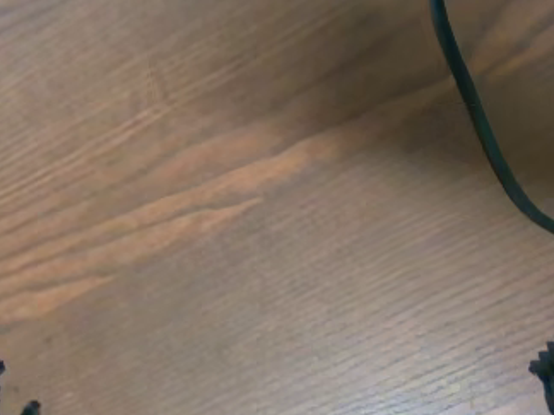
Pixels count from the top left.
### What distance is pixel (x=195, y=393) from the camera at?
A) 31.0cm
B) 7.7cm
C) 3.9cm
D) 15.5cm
A

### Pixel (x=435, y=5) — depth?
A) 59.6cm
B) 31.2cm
B

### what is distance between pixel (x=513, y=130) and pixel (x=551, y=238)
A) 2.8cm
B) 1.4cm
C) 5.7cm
C

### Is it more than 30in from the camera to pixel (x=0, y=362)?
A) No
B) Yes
A

